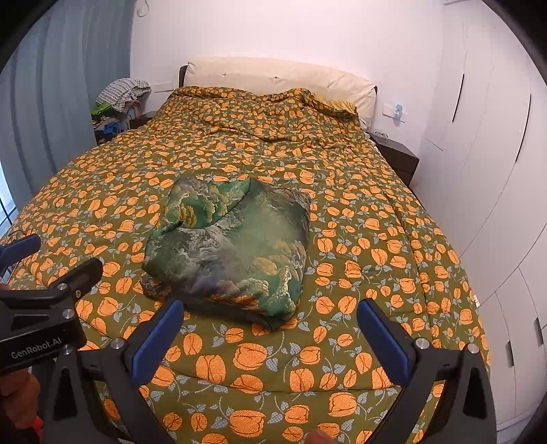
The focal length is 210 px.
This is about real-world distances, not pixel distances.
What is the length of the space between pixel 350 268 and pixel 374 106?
5.537 feet

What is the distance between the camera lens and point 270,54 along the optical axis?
1316 millimetres

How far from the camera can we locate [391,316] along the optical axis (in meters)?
0.36

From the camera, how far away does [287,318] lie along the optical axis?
0.31m

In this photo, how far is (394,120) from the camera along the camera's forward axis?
1550 mm

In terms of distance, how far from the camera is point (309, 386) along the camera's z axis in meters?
0.26

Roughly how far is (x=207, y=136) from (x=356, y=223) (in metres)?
0.93

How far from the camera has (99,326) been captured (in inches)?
10.52

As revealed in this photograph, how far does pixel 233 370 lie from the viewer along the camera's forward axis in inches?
10.53

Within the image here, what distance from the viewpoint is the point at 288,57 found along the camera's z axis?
1316 mm

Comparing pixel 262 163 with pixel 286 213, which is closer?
pixel 286 213

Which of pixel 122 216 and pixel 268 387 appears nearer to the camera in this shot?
pixel 268 387

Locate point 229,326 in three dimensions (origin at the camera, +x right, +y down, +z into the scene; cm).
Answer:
(-6.7, 15.5, 32.7)

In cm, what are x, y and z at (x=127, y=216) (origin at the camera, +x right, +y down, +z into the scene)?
(-40.0, -5.1, 49.4)

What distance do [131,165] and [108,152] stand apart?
38.7cm

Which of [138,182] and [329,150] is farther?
[329,150]

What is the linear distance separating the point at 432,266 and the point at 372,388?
0.38m
